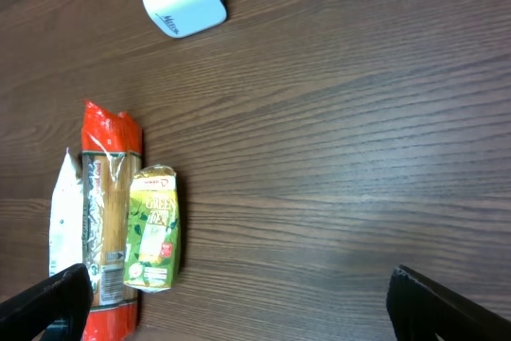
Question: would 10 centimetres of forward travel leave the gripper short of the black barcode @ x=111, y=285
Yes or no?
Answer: Yes.

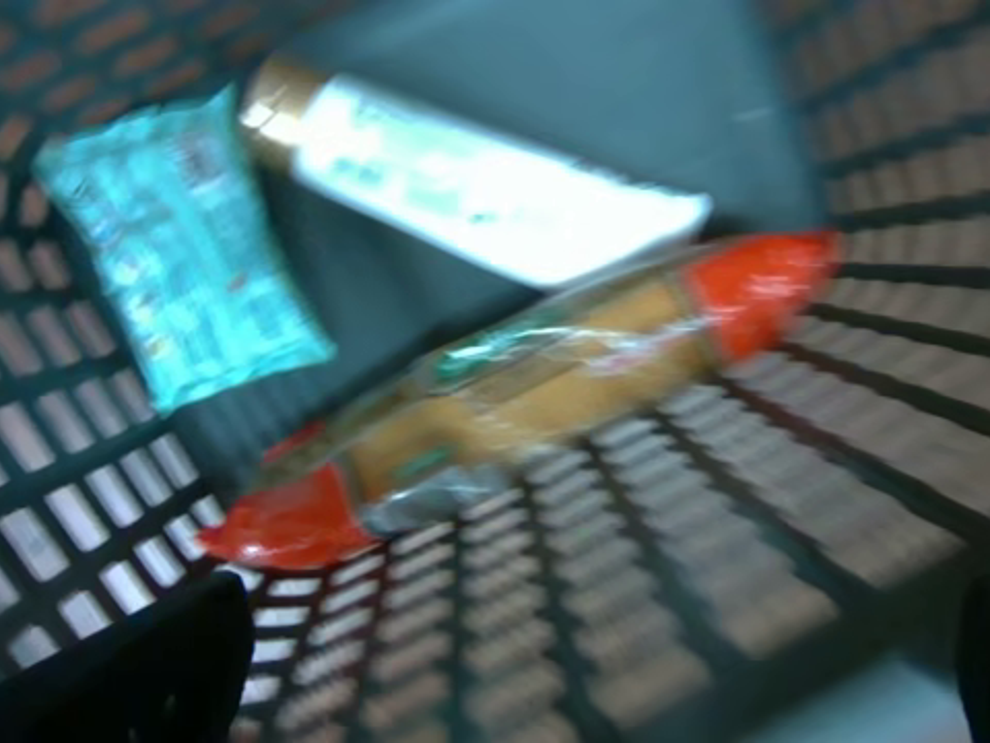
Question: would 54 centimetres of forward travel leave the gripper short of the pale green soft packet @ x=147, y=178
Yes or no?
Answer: No.

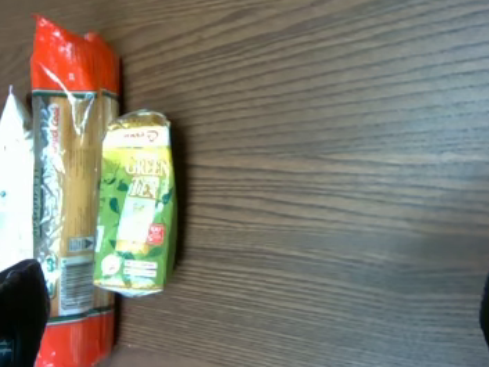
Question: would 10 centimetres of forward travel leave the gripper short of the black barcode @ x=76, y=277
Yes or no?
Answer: Yes.

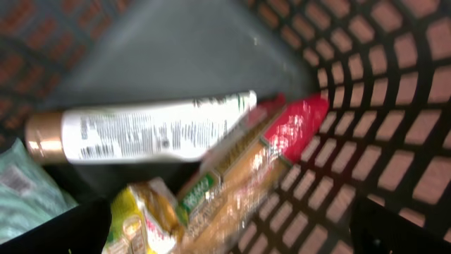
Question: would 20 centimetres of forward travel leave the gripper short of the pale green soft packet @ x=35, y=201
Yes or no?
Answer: No.

